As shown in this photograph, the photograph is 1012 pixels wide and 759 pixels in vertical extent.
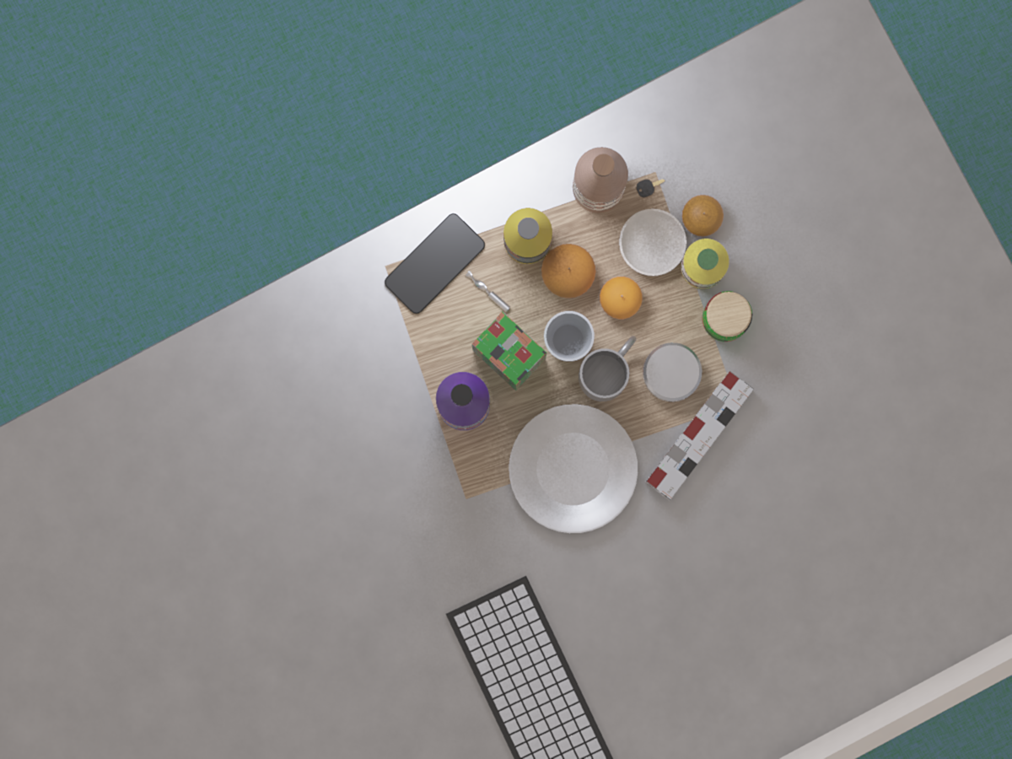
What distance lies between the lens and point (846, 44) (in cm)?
550.6

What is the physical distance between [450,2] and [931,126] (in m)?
1.11

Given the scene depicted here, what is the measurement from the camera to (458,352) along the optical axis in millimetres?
5482

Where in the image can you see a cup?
(568, 336)

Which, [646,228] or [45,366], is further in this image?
[45,366]

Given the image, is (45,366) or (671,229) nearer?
(671,229)

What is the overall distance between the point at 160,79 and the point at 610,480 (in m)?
1.28

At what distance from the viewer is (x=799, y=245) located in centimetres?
549.0

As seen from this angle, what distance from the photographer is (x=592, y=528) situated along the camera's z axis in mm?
5445

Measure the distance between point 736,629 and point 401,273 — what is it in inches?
28.07

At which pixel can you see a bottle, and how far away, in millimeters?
(463, 401), 5177 millimeters

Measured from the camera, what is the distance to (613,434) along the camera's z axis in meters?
5.46

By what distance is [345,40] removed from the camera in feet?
20.66

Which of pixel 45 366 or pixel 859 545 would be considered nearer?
pixel 859 545

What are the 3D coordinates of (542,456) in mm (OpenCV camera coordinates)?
(53, 112, 5470)

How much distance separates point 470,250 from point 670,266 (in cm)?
29.4

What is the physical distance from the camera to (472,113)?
6.29 meters

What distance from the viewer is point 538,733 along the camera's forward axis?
5436 mm

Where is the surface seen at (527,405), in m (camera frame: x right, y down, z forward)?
(0.031, 0.038, 5.478)
